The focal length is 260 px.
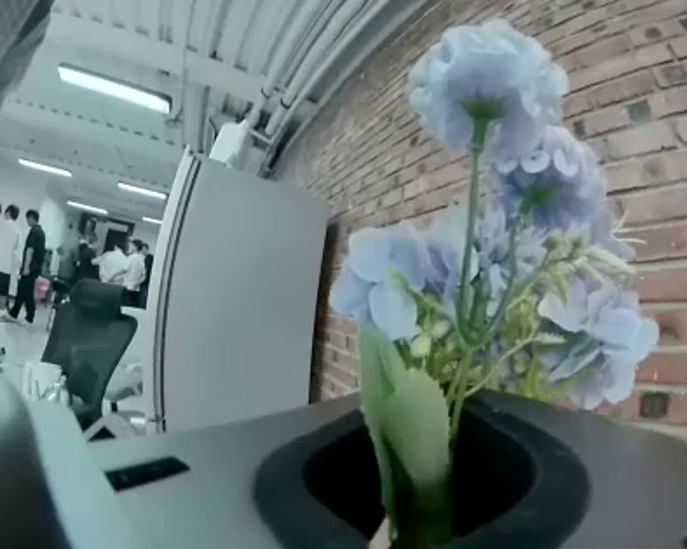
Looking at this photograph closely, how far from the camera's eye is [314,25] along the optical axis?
131.7 centimetres

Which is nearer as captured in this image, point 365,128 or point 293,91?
point 365,128

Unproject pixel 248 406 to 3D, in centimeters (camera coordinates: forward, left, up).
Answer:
(86.6, 33.4, -43.8)

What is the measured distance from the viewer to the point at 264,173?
10.273 ft

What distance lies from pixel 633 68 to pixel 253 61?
2503 mm

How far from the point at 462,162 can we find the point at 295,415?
628mm

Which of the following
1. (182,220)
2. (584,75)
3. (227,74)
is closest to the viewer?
(584,75)

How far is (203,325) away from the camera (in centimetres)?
81.6

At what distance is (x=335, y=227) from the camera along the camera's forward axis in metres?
1.12

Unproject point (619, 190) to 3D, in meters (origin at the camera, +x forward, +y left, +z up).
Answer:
(0.241, -0.405, 0.127)

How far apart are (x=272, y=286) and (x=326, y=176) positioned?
2.296 ft

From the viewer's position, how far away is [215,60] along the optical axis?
1.84 metres

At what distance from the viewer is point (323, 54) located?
1303mm

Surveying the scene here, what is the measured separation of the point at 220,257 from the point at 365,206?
19.95 inches

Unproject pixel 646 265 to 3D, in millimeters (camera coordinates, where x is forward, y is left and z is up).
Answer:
(206, -403, 6)

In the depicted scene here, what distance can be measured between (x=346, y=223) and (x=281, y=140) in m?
2.07

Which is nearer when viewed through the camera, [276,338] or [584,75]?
[584,75]

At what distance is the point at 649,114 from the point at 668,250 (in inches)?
9.21

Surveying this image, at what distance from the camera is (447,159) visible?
0.59m

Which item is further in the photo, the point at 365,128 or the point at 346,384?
the point at 365,128

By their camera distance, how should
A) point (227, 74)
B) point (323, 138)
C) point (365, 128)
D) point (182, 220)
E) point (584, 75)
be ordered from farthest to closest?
point (227, 74), point (323, 138), point (365, 128), point (182, 220), point (584, 75)

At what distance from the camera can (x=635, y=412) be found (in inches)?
7.61

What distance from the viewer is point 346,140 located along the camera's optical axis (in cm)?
122.2
